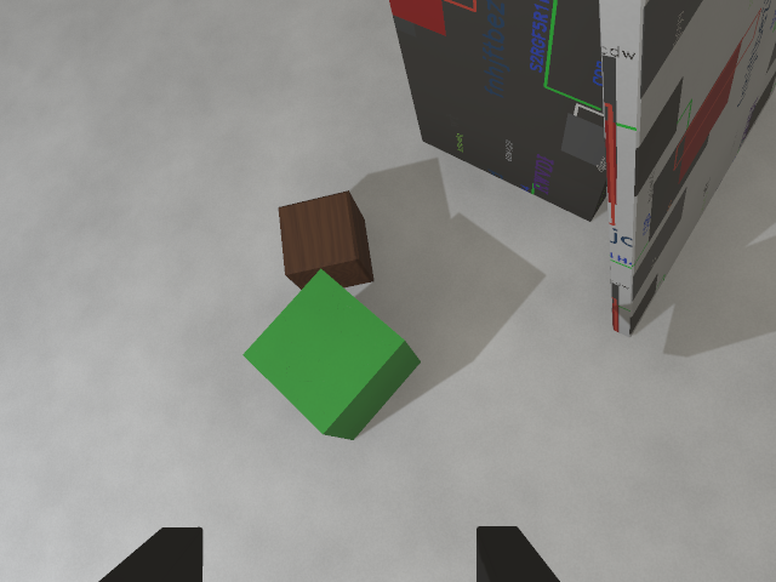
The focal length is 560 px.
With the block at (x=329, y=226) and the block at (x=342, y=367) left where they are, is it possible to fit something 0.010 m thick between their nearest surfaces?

No.

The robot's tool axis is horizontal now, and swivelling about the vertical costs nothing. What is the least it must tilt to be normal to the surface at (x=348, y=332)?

90°.

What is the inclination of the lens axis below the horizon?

69°.

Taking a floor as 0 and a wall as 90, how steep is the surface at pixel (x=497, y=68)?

90°.

